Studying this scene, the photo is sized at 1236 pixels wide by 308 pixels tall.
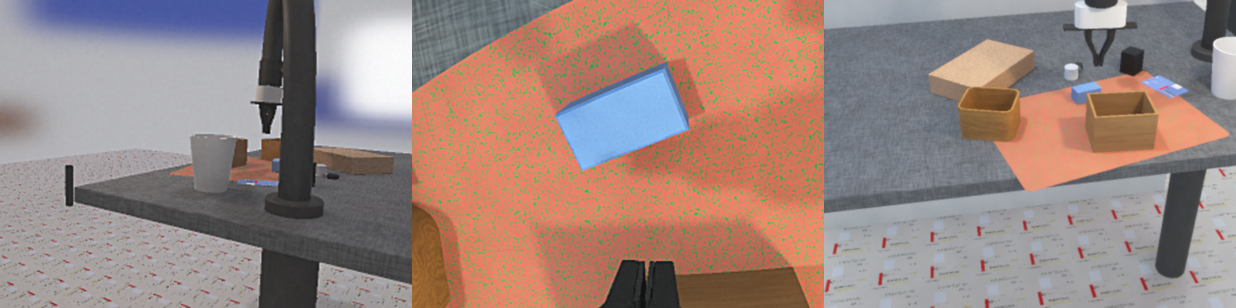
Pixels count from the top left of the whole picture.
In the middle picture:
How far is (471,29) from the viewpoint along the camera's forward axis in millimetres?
191

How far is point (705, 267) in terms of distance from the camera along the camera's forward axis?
8.56 inches

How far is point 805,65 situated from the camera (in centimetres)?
17.0

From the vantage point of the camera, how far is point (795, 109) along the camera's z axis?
17.9 cm

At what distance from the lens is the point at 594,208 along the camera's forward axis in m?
0.214

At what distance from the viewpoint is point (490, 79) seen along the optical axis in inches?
7.79

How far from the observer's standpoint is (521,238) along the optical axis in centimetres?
22.9

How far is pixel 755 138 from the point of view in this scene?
0.187m

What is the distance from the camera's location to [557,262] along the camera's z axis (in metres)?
0.231
